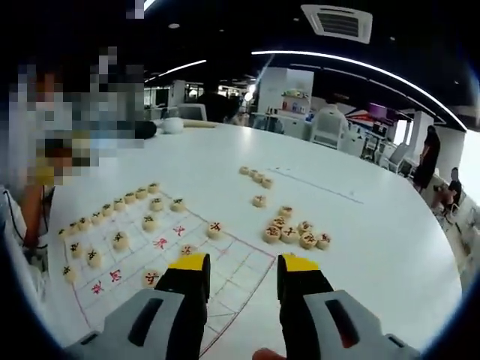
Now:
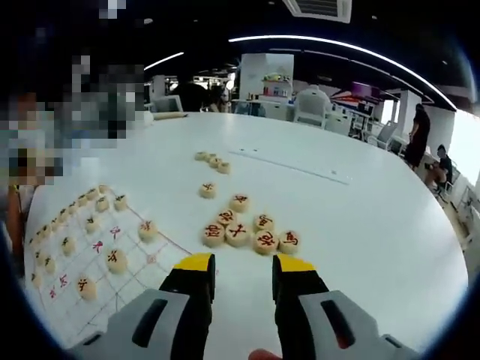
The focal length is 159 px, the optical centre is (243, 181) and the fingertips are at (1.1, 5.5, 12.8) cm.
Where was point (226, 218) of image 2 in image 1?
[280, 223]
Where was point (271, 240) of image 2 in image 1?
[312, 239]
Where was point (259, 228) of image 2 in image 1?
[303, 230]
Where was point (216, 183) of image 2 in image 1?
[266, 196]
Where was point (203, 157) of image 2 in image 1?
[247, 171]
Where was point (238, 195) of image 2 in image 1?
[284, 206]
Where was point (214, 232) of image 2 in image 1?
[274, 232]
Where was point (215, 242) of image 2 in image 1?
[274, 239]
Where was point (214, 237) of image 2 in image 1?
[275, 236]
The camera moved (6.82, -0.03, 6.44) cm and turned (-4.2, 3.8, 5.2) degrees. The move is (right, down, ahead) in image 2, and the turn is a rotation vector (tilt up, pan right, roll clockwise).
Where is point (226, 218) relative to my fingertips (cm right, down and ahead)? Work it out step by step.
Same point in image 1: (280, 223)
Lens distortion: small
With the camera's turn undone = (280, 223) rotated by (4.2, -3.8, -5.2) degrees = (272, 207)
Disparity in x = 272 - 226 = 46 px
Pixels from centre = 272 - 243 = 29 px
Depth = (focal length * move right - pixels from centre * move ahead) / disparity = (159 * 6.82 - 29 * 6.44) / 46 = (1084.38 - 186.76) / 46 = 897.62 / 46 = 19.5 cm
Right of the camera: about -2.1 cm
Down from the camera: about 4.7 cm
Offset = (right, down, depth) - fingertips = (-2.1, 4.7, 19.5) - (1.1, 5.5, 12.8) = (-3.2, -0.8, 6.7) cm
Between the fingers? no
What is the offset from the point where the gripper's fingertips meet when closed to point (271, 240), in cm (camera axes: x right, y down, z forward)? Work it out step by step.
Same point in image 1: (312, 239)
Lens distortion: too large to triangulate
Depth by eye: about 15.8 cm
Right of the camera: about 3.0 cm
Down from the camera: about 6.3 cm
Offset = (right, down, depth) - fingertips = (3.0, 6.3, 15.8) - (1.1, 5.5, 12.8) = (1.9, 0.8, 3.0) cm
Between the fingers? no
